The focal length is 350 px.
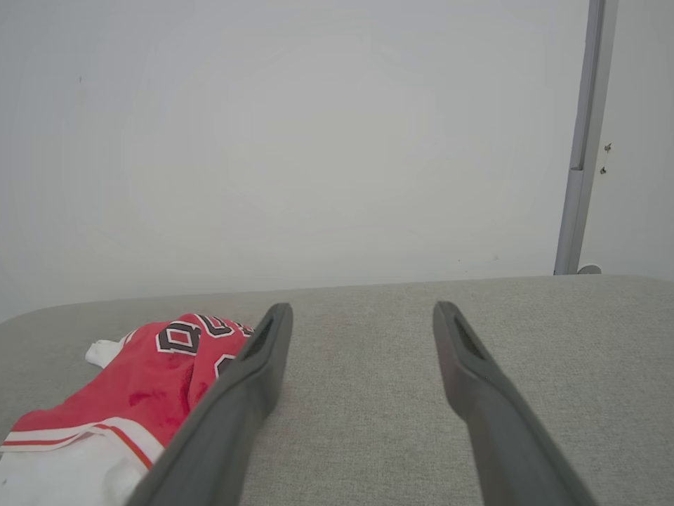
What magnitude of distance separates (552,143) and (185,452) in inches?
25.44

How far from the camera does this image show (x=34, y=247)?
724mm

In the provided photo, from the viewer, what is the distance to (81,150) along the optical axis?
623mm

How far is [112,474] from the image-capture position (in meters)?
0.225

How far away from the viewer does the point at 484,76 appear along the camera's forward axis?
0.518 metres

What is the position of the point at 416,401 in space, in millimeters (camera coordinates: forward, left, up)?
(292, -68, -126)

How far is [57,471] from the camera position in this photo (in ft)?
0.786

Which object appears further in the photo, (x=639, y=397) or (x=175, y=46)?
(x=175, y=46)

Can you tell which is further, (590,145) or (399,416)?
(590,145)

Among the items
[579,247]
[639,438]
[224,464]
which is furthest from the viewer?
[579,247]

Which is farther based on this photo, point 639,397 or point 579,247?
point 579,247

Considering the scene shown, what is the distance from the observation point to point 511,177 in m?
0.571

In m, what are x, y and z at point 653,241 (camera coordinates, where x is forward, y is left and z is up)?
(0.611, -0.594, 0.022)

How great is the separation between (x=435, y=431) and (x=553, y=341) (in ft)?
0.539

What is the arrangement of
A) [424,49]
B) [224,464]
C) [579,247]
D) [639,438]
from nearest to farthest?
[224,464], [639,438], [424,49], [579,247]

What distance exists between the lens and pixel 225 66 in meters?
0.547

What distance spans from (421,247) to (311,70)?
349 mm

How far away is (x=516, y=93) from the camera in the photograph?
52.2 cm

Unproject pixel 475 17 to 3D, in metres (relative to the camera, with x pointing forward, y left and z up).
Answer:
(0.487, -0.201, 0.342)

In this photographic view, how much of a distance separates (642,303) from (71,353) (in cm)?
69.8

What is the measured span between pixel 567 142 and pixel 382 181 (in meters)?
0.306

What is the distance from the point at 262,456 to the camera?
0.891ft

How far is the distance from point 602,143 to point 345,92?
442 millimetres
